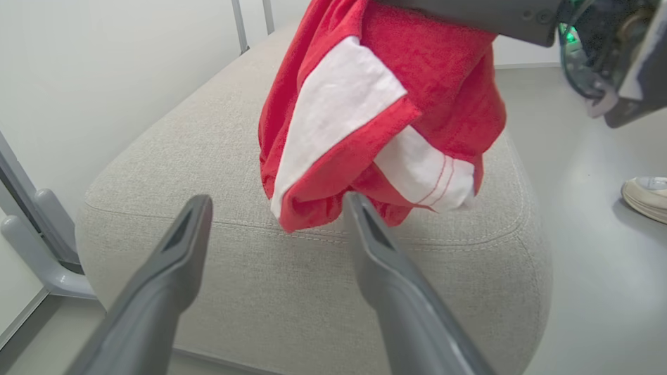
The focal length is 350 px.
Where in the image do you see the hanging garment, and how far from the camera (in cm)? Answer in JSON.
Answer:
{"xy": [399, 49], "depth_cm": 16.9}

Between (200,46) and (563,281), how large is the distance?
46.94 inches

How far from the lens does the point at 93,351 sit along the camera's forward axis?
5.5cm

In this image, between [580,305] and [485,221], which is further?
[580,305]

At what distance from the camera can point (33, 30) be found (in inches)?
21.61

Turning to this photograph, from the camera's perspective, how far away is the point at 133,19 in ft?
2.652

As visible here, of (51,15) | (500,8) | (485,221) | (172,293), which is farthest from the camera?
(51,15)

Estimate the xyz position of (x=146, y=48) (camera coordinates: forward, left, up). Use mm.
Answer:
(863, 505, 381)

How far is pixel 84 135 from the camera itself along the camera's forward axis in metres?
0.683

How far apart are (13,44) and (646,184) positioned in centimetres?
128.3

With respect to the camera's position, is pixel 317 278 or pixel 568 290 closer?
pixel 317 278

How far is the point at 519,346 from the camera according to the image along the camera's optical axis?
1.072ft

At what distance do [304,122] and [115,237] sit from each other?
32.9cm

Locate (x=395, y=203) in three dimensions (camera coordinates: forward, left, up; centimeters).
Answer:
(20.4, -3.5, -0.9)

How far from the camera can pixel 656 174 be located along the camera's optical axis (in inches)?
35.02

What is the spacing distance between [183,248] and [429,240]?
255 millimetres

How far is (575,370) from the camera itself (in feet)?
1.746

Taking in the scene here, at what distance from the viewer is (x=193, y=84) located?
43.44 inches
